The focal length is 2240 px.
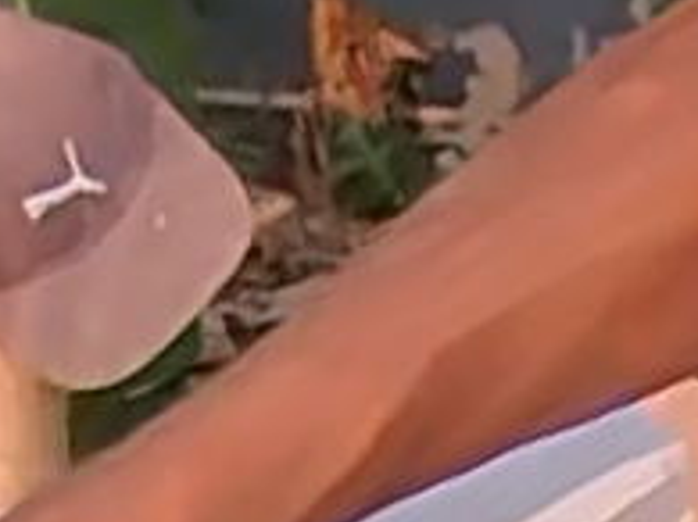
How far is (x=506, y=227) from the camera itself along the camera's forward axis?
479 mm

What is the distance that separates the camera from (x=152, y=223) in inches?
49.24

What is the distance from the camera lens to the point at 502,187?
19.15 inches

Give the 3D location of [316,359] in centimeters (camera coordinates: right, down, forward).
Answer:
(-0.7, 2.0, 46.7)

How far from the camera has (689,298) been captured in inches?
19.16

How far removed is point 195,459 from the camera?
1.493 ft

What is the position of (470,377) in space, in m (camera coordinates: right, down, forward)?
(0.026, 0.025, 0.472)

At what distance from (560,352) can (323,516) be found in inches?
2.42

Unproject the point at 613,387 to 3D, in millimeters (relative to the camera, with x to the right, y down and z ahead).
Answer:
(59, 28, 497)

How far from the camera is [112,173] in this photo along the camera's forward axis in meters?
1.24

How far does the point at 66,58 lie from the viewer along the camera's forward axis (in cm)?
127.3

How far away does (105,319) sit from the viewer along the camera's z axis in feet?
4.03

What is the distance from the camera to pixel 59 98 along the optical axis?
1241 mm
